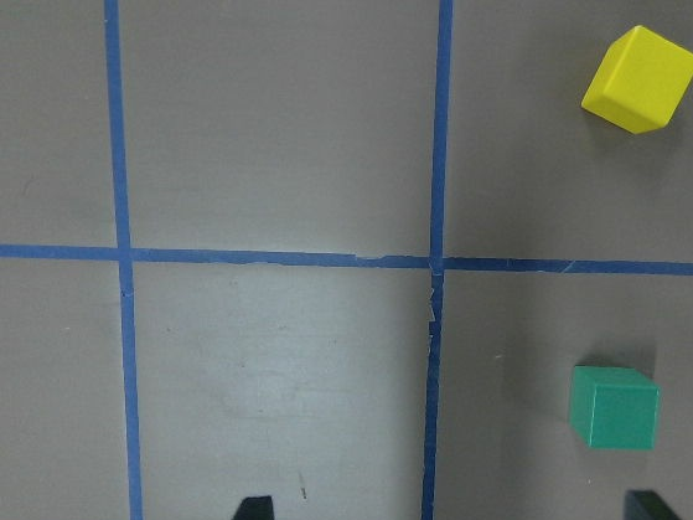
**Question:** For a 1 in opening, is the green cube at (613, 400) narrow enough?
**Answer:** Nope.

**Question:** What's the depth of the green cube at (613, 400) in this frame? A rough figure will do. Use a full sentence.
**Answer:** The camera is separated from the green cube at (613, 400) by 16 in.

